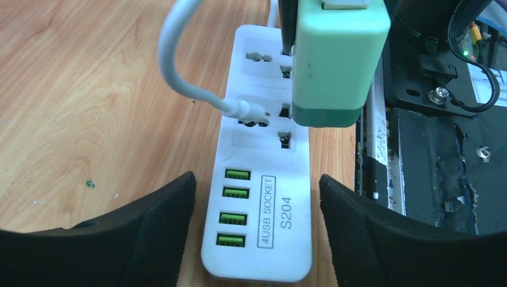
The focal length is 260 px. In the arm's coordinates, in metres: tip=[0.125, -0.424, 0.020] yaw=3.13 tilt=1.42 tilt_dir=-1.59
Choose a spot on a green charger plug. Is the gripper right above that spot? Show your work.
Green charger plug: at (340, 33)
Going straight down, the gripper lands at: (256, 178)
Gap right in the picture ≈ 0.015 m
Gap up in the picture ≈ 0.001 m
Picture right, in the arm's axes = (cos(yaw), sin(yaw)) = (cos(3.13), sin(3.13)) = (-1.000, 0.012)
Picture up, in the arm's axes = (-sin(yaw), cos(yaw)) = (-0.012, -1.000)
Move = gap right × picture right + gap up × picture up = 0.015 × (-1.000, 0.012) + 0.001 × (-0.012, -1.000) = (-0.015, -0.001) m
New position = tip + move = (0.125, -0.424) + (-0.015, -0.001) = (0.110, -0.425) m
Distance to move = √((-0.015)² + (-0.001)²) = 0.015 m
Lined up (within 0.02 m)? 0.015 < 0.02, so yes
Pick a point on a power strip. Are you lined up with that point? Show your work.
Power strip: at (256, 249)
Going straight down, the gripper lands at: (256, 178)
Gap right in the picture ≈ -0.002 m
Gap up in the picture ≈ -0.042 m
Picture right, in the arm's axes = (cos(yaw), sin(yaw)) = (cos(3.13), sin(3.13)) = (-1.000, 0.012)
Picture up, in the arm's axes = (-sin(yaw), cos(yaw)) = (-0.012, -1.000)
Move = gap right × picture right + gap up × picture up = -0.002 × (-1.000, 0.012) + (-0.042) × (-0.012, -1.000) = (0.003, 0.042) m
New position = tip + move = (0.125, -0.424) + (0.003, 0.042) = (0.128, -0.382) m
Distance to move = √(0.003² + 0.042²) = 0.042 m
Lined up (within 0.02 m)? 0.042 ≥ 0.02, so no
